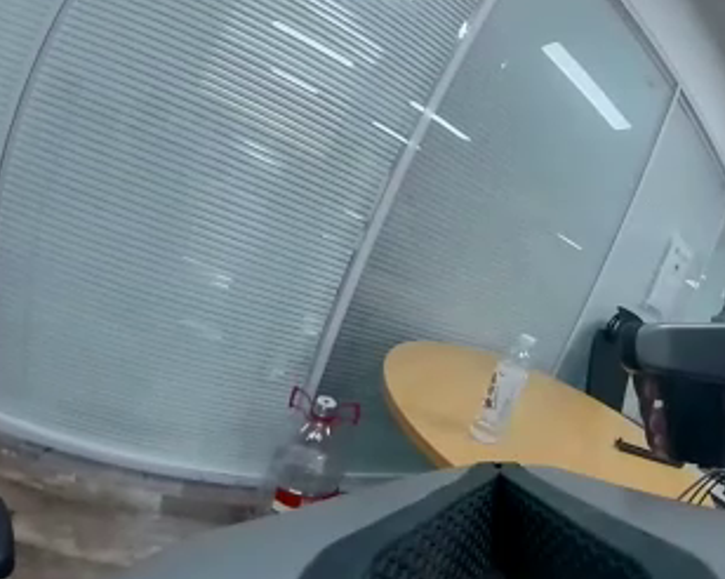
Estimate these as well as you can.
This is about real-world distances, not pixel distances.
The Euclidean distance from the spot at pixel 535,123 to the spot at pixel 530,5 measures 0.461 m.
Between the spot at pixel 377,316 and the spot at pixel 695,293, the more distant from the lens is the spot at pixel 695,293.
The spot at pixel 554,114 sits 1.149 m from the camera.
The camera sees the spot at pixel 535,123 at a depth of 1.148 m.
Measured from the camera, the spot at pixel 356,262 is 1.174 m away.
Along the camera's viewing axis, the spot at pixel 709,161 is 1.392 m out.
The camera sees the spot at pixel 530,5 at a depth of 1.004 m.
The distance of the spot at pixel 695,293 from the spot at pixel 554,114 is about 1.744 m.
